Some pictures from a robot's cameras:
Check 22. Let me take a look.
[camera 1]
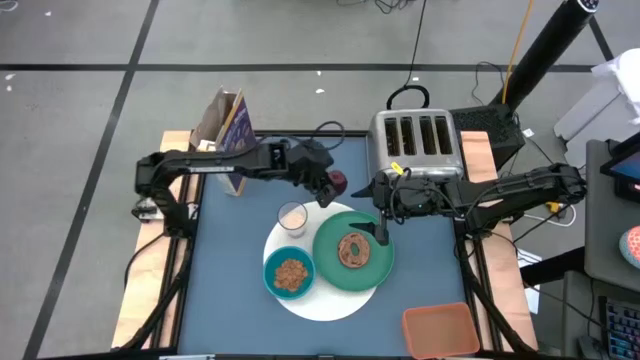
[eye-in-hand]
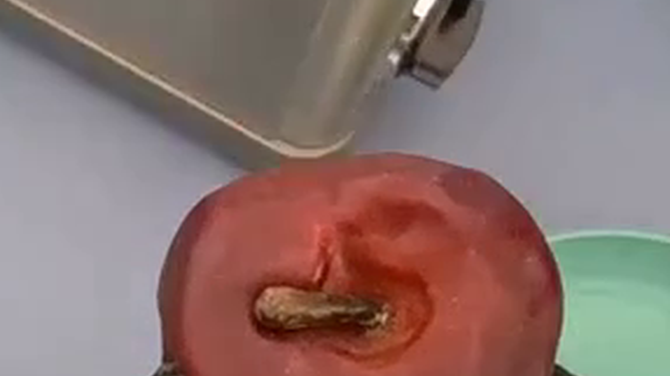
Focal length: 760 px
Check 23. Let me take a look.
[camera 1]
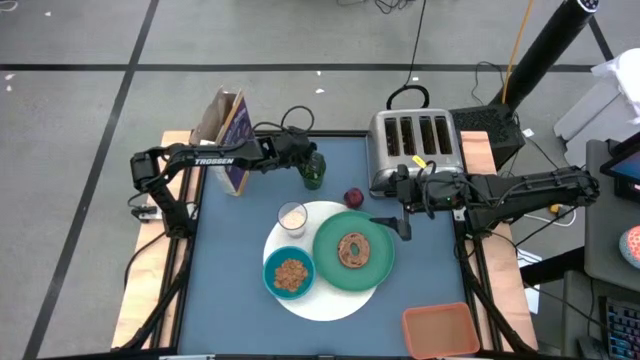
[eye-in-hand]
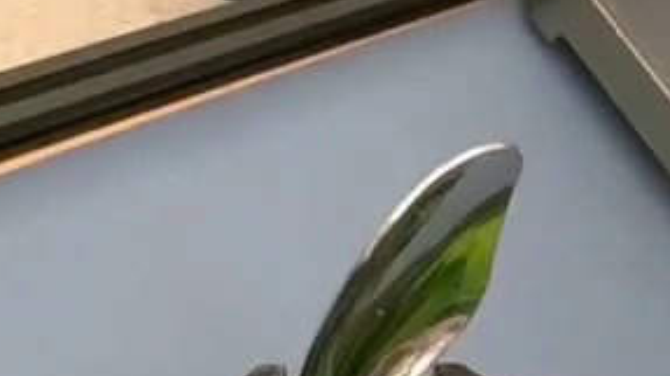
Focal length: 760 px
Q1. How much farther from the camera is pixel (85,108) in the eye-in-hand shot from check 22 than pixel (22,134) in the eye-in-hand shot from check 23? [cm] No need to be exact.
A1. 8 cm

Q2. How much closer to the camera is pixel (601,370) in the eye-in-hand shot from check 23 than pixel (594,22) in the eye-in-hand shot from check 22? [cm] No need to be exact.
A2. 17 cm

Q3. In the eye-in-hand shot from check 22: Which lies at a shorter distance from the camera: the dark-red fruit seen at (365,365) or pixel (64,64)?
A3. the dark-red fruit seen at (365,365)

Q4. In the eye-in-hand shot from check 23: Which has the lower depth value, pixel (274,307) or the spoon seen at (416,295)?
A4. the spoon seen at (416,295)

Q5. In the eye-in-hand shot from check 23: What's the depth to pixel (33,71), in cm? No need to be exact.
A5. approximately 27 cm

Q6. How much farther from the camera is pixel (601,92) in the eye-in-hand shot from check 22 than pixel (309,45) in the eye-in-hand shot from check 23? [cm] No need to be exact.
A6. 10 cm

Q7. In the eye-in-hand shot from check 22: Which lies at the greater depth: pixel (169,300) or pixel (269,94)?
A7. pixel (269,94)

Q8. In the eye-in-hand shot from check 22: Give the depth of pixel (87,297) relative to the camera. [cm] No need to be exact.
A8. approximately 30 cm

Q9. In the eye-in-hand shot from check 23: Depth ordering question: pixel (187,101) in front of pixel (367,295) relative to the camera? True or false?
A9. false

